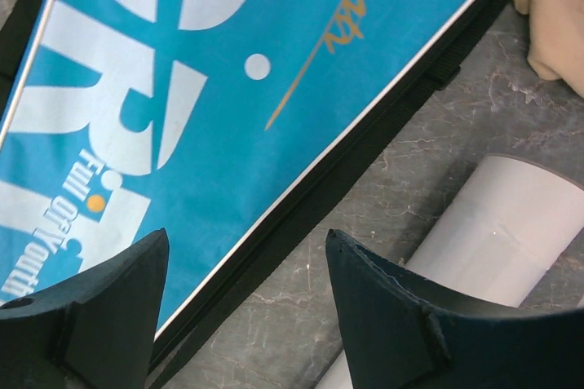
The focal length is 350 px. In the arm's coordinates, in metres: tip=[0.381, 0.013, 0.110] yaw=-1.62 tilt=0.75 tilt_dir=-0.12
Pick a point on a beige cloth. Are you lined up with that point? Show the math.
Beige cloth: at (564, 19)
Where the gripper would land if lowered straight down: (240, 202)
Gap right in the picture ≈ 0.201 m
Gap up in the picture ≈ 0.115 m
Picture right, in the arm's axes = (cos(yaw), sin(yaw)) = (cos(-1.62), sin(-1.62)) = (-0.049, -0.999)
Picture up, in the arm's axes = (-sin(yaw), cos(yaw)) = (0.999, -0.049)
Move = gap right * picture right + gap up * picture up = 0.201 * (-0.049, -0.999) + 0.115 * (0.999, -0.049) = (0.105, -0.206) m
Target = tip + move = (0.381, 0.013) + (0.105, -0.206) = (0.486, -0.193) m
Distance to move = sqrt(0.105^2 + (-0.206)^2) = 0.231 m
Lined up (within 0.02 m)? 0.231 >= 0.02, so no
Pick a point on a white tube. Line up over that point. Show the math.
White tube: at (520, 211)
Where the gripper would land if lowered straight down: (240, 202)
Gap right in the picture ≈ 0.159 m
Gap up in the picture ≈ 0.001 m
Picture right, in the arm's axes = (cos(yaw), sin(yaw)) = (cos(-1.62), sin(-1.62)) = (-0.049, -0.999)
Picture up, in the arm's axes = (-sin(yaw), cos(yaw)) = (0.999, -0.049)
Move = gap right * picture right + gap up * picture up = 0.159 * (-0.049, -0.999) + 0.001 * (0.999, -0.049) = (-0.007, -0.159) m
Target = tip + move = (0.381, 0.013) + (-0.007, -0.159) = (0.374, -0.146) m
Distance to move = sqrt((-0.007)^2 + (-0.159)^2) = 0.159 m
Lined up to begin with (within 0.02 m)? 0.159 >= 0.02, so no
